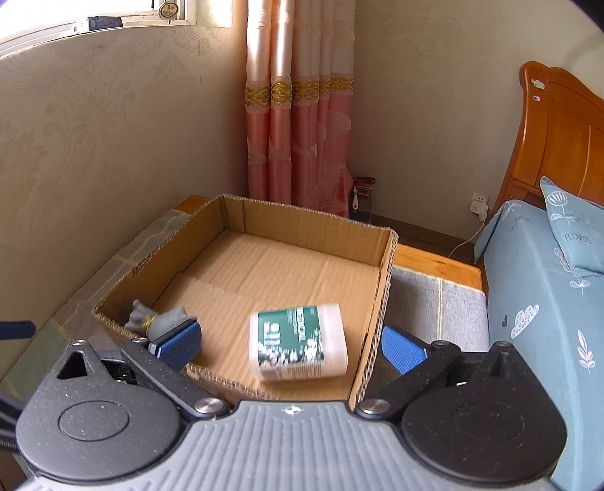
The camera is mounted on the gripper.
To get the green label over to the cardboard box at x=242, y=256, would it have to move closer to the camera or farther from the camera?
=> farther
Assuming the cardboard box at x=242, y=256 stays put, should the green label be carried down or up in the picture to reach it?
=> up
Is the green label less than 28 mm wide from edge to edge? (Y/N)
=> N
